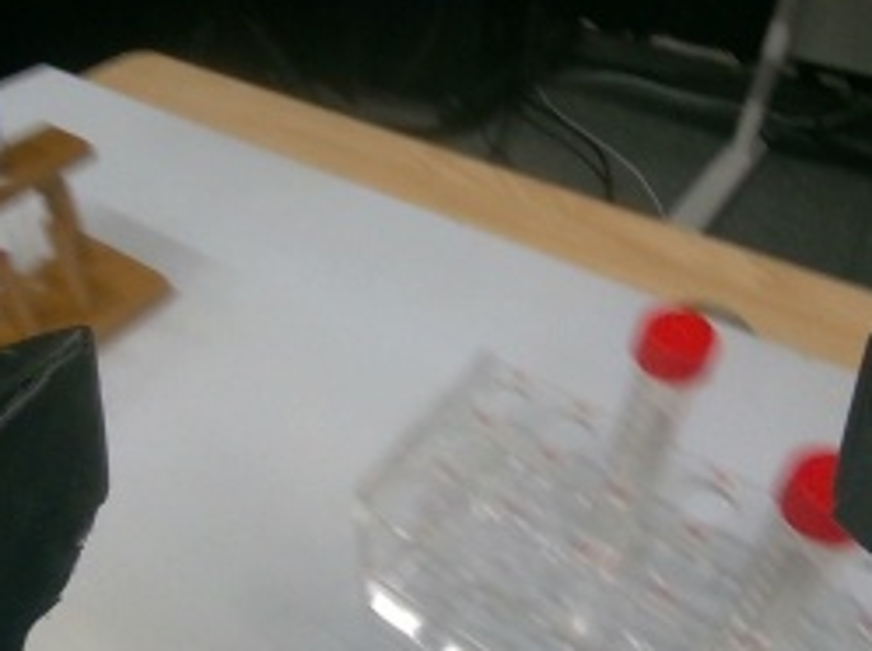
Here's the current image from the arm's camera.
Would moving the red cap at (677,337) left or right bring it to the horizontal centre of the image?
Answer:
left
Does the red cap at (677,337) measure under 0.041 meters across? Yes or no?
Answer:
yes
